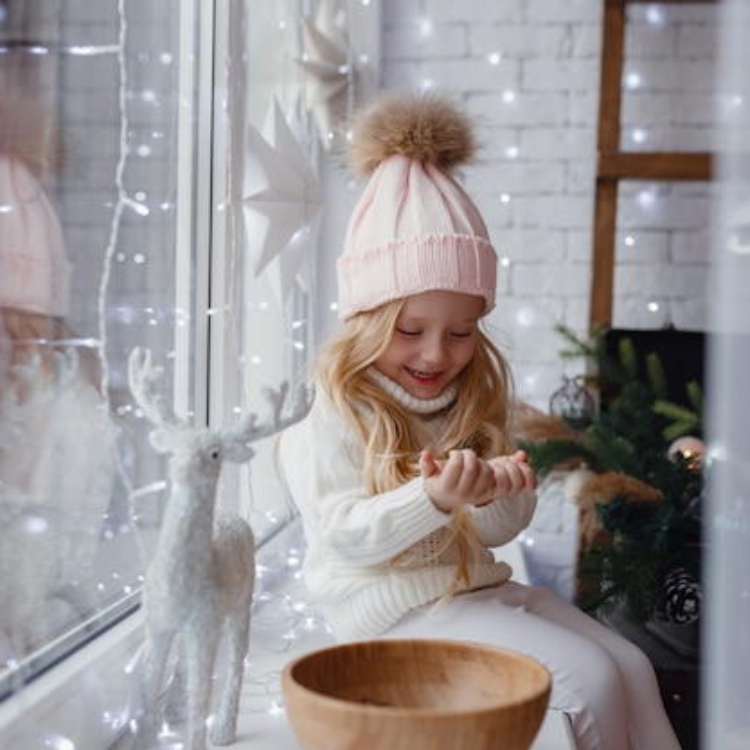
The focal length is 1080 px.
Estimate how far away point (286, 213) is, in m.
1.559
